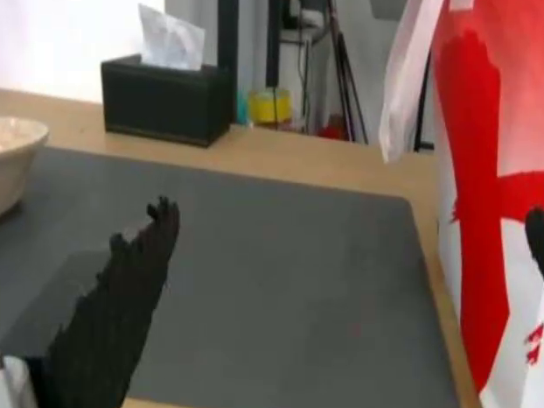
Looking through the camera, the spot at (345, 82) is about 113 in away.
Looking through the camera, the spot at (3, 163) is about 19 in away.
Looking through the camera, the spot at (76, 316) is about 3 in away.
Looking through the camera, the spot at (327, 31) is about 106 in away.
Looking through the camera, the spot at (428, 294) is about 18 in away.
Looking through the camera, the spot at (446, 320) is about 16 in away.
